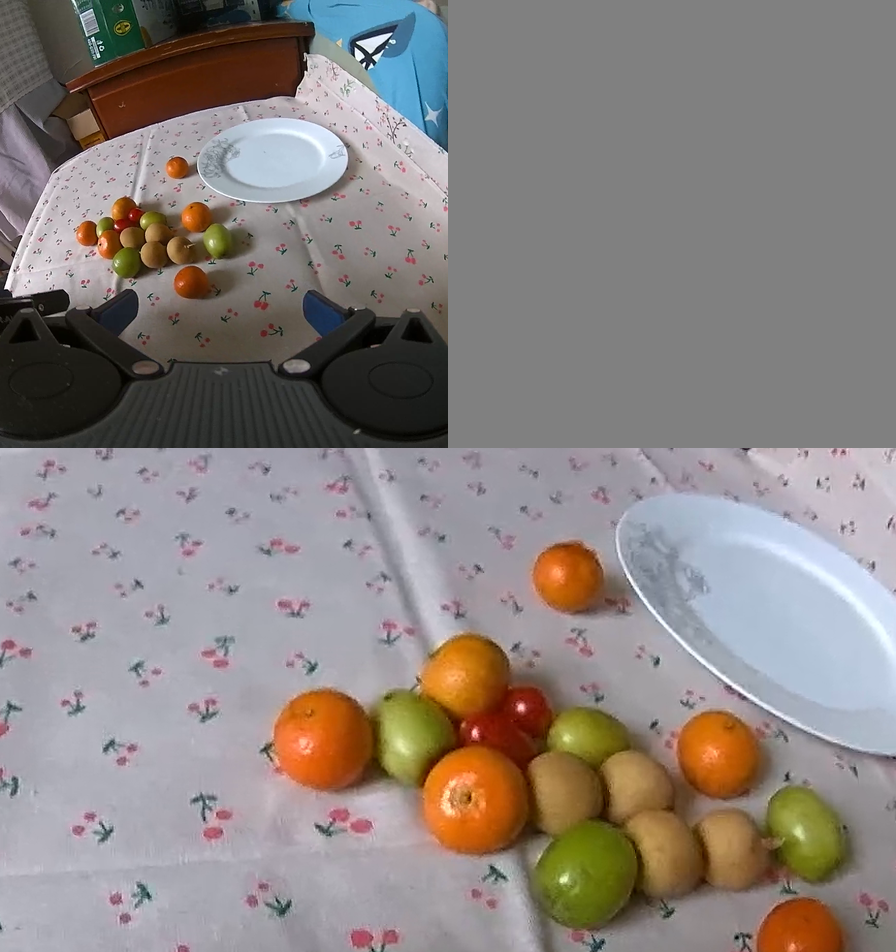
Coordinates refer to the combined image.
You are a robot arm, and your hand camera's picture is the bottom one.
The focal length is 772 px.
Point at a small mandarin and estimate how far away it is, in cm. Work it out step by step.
Location: (567, 575)
Endpoints: (556, 542), (580, 614)
Size in pixels = sqrt((580 - 556)^2 + (614 - 542)^2) = 76 px
Real size ≈ 3.2 cm
Depth = focal length * real size / size in pixels = 772 * 3.2 / 76 = 32.5 cm
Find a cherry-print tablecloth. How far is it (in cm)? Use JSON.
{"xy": [153, 731], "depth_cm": 25.9}
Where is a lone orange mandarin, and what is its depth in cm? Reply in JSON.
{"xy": [799, 943], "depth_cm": 20.1}
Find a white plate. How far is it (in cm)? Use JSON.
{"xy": [782, 617], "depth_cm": 34.1}
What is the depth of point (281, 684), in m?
0.279
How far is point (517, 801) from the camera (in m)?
0.226
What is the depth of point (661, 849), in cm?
22.0
